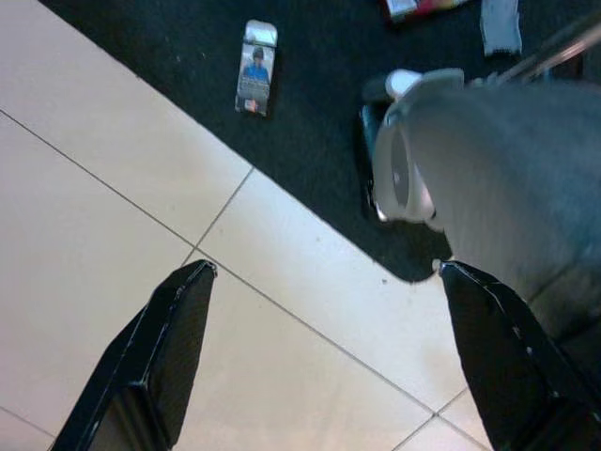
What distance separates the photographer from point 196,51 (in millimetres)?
578

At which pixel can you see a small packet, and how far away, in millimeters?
(256, 68), 561 millimeters

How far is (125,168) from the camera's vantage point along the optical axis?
65.1 cm

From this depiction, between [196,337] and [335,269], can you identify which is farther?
[335,269]

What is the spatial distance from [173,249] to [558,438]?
0.688 metres

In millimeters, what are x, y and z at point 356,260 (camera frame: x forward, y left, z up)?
(682, -94, -71)

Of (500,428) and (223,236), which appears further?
(223,236)

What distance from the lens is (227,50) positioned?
57.5cm

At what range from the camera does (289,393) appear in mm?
787

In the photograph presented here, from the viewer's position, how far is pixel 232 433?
0.818 metres

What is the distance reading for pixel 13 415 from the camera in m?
0.843

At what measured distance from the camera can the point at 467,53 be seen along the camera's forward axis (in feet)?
1.833

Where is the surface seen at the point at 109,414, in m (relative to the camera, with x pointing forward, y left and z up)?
(0.062, 0.032, -0.032)

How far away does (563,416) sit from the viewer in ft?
0.213

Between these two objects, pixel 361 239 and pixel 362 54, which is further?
pixel 361 239

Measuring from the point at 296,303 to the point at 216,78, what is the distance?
417 millimetres

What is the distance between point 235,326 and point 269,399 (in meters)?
0.187

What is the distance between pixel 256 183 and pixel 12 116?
427 mm
